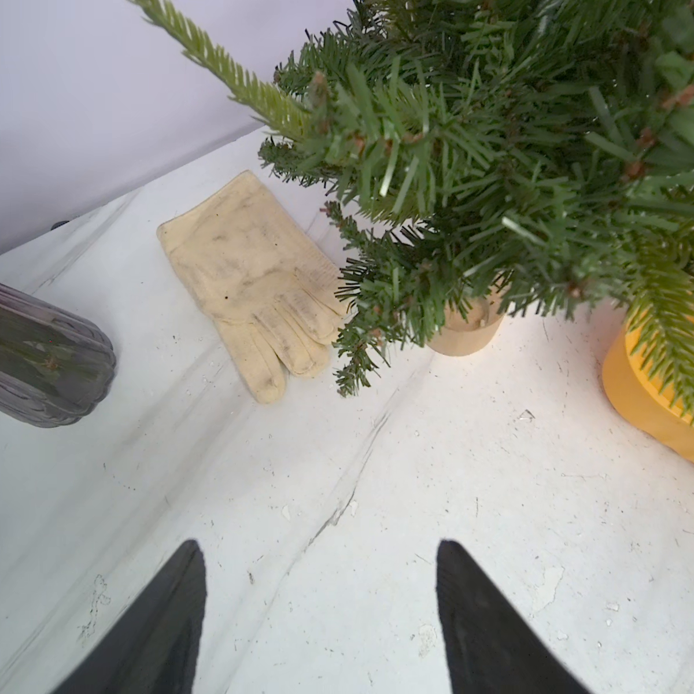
What's the minimum gripper opening that fits around the cream fabric glove?
[1] 547 millimetres [2] 64 millimetres [3] 131 millimetres [4] 268 millimetres
=> [3]
